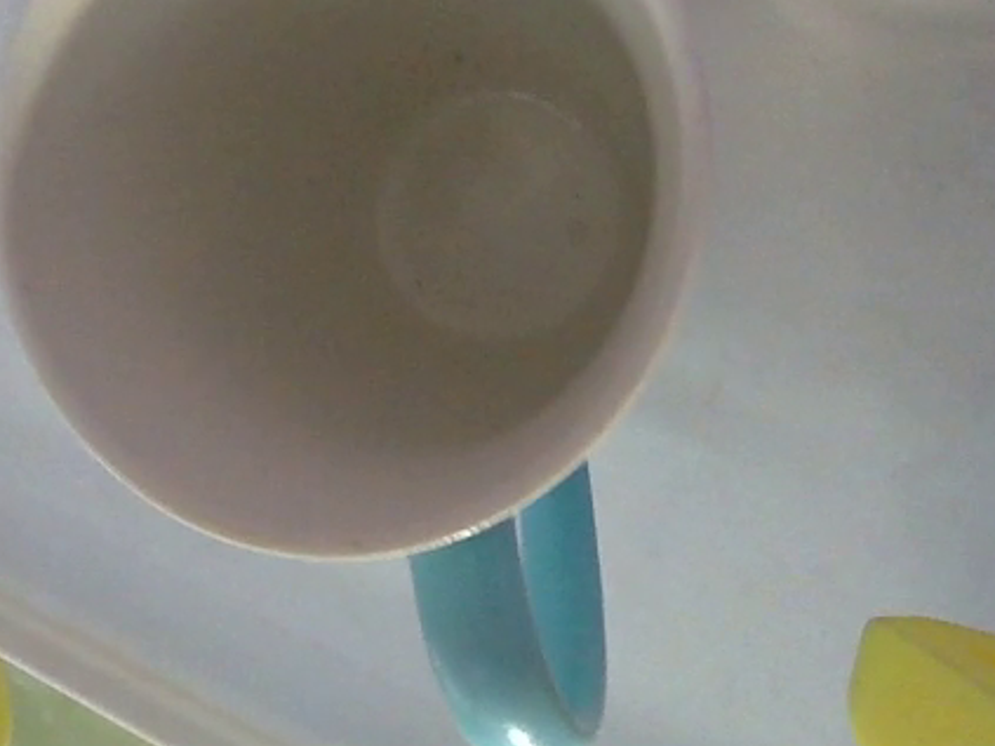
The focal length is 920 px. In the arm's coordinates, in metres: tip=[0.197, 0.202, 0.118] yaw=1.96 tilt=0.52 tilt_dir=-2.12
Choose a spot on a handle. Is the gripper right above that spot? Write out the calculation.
Handle: pixel (523, 641)
Spot straight below the gripper: (450, 643)
Offset right in the picture: about 0.008 m
Offset up in the picture: about 0.000 m
Picture right, in the arm's axes = (cos(yaw), sin(yaw)) = (cos(1.96), sin(1.96)) = (-0.379, 0.925)
Picture up, in the arm's axes = (-sin(yaw), cos(yaw)) = (-0.925, -0.379)
Move = offset right * picture right + offset up * picture up = 0.008 * (-0.379, 0.925) + 0.000 * (-0.925, -0.379) = (-0.003, 0.007) m
New position = tip + move = (0.197, 0.202) + (-0.003, 0.007) = (0.194, 0.209) m
Distance to move = sqrt((-0.003)^2 + 0.007^2) = 0.008 m
Lined up (within 0.02 m)? 0.008 < 0.02, so yes
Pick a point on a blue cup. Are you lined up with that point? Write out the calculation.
Blue cup: pixel (335, 170)
Spot straight below the gripper: (450, 643)
Offset right in the picture: about -0.041 m
Offset up in the picture: about 0.062 m
Picture right, in the arm's axes = (cos(yaw), sin(yaw)) = (cos(1.96), sin(1.96)) = (-0.379, 0.925)
Picture up, in the arm's axes = (-sin(yaw), cos(yaw)) = (-0.925, -0.379)
Move = offset right * picture right + offset up * picture up = -0.041 * (-0.379, 0.925) + 0.062 * (-0.925, -0.379) = (-0.042, -0.061) m
New position = tip + move = (0.197, 0.202) + (-0.042, -0.061) = (0.155, 0.141) m
Distance to move = sqrt((-0.042)^2 + (-0.061)^2) = 0.074 m
Lined up (within 0.02 m)? 0.074 >= 0.02, so no
